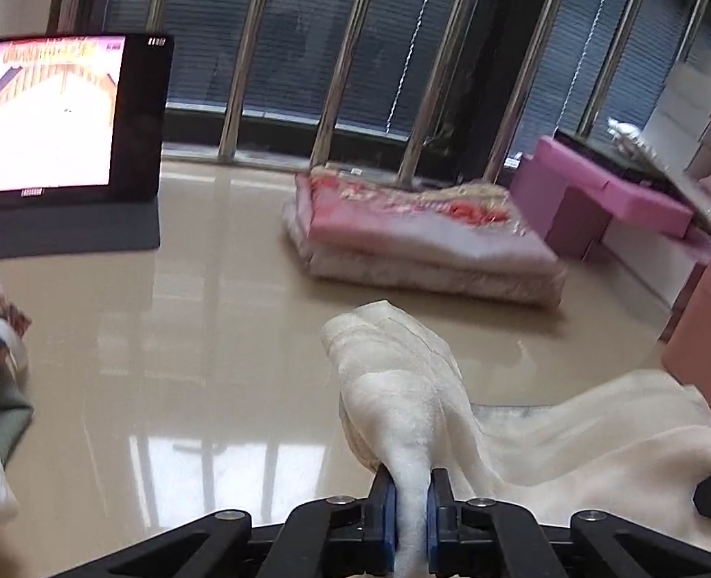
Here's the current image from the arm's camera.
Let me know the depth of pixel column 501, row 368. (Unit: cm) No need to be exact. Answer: approximately 39 cm
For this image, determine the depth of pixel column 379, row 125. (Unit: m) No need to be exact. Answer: approximately 0.77 m
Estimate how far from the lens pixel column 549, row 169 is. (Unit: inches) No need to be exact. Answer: approximately 26 in
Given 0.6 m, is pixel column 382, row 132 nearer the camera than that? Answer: no
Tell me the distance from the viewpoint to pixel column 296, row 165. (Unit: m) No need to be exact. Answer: approximately 0.71 m
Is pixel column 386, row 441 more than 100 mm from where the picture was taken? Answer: yes
